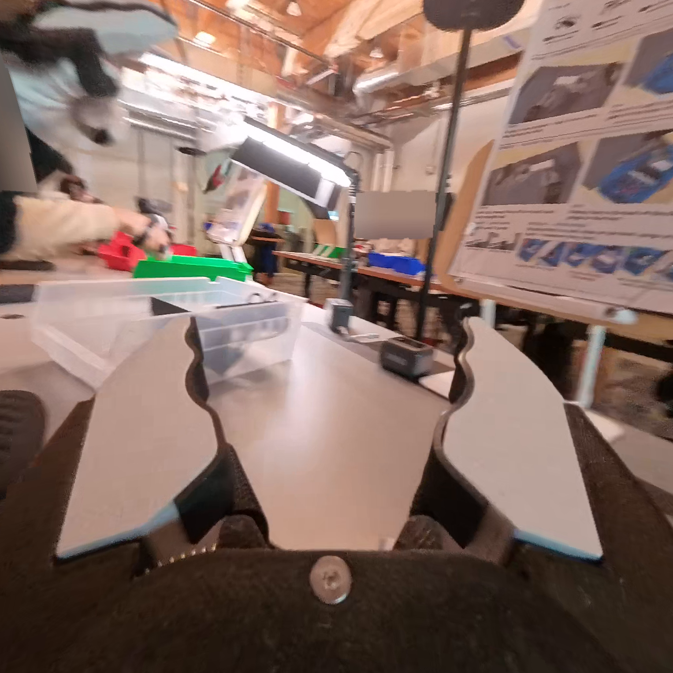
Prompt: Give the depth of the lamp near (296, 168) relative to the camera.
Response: Approximately 84.8cm

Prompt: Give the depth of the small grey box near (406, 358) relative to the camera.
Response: Approximately 55.5cm

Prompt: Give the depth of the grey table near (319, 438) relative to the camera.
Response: Approximately 36.9cm

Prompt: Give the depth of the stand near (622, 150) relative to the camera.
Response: Approximately 40.2cm

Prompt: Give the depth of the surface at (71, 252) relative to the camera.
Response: Approximately 148.1cm

